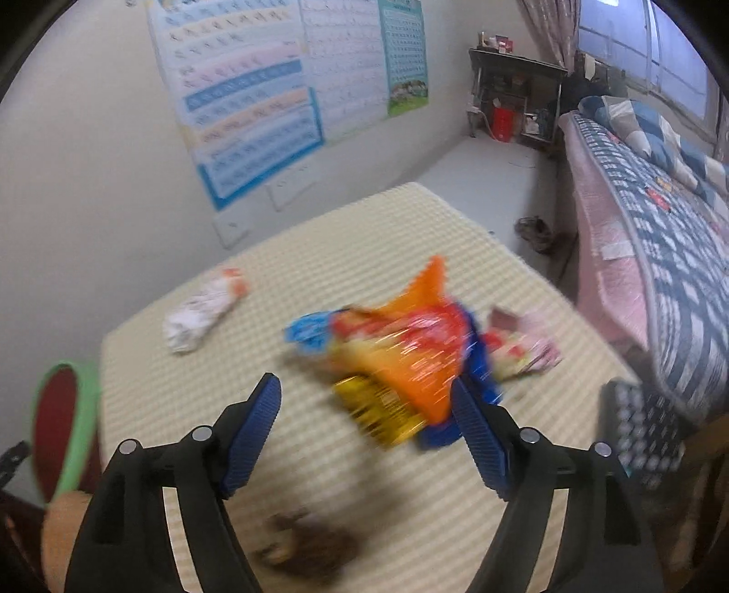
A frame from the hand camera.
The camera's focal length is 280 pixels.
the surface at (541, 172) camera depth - 1368 millimeters
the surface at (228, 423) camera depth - 76 millimeters
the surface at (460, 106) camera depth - 1456 millimeters
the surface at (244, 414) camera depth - 81 millimeters
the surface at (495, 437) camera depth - 71 millimeters
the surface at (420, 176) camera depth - 1350 millimeters
